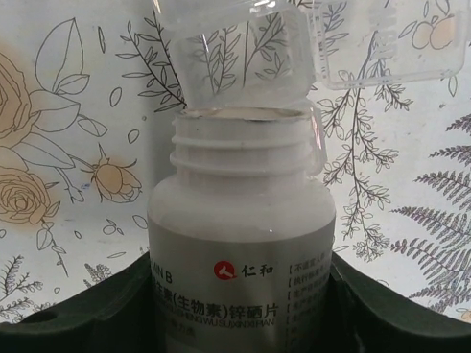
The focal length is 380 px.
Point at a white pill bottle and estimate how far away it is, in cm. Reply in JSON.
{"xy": [240, 249], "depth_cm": 8.3}
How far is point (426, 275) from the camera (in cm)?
20.4
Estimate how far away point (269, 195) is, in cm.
8.6
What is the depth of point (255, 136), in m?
0.083
